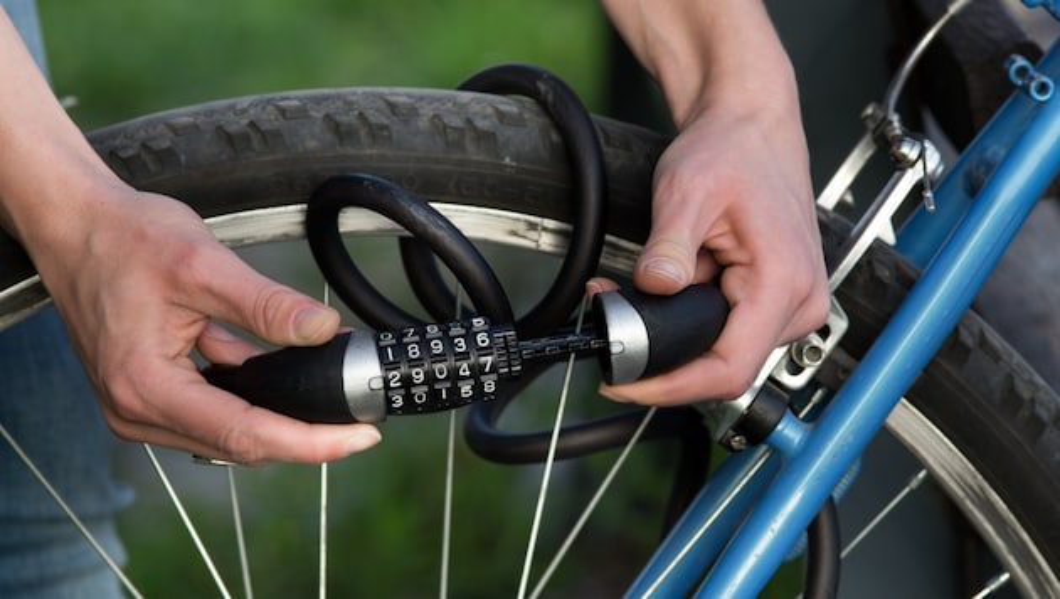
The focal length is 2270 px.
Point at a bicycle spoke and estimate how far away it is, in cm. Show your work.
Location: (885, 512)
Edge pixels: (840, 557), (926, 470)
Size in the image = √((926 - 840)² + (557 - 470)²) = 122 px
True size ≈ 5.7 cm
Depth = focal length · true size / size in the image = 2270 · 5.7 / 122 = 106.1 cm
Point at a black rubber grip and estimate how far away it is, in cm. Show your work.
Location: (291, 381)
Edge pixels: (204, 376), (342, 384)
Size in the image = √((342 - 204)² + (384 - 376)²) = 138 px
True size ≈ 4.9 cm
Depth = focal length · true size / size in the image = 2270 · 4.9 / 138 = 80.6 cm
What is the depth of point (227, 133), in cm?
91.7
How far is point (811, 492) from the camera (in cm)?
92.6
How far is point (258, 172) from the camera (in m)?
0.919
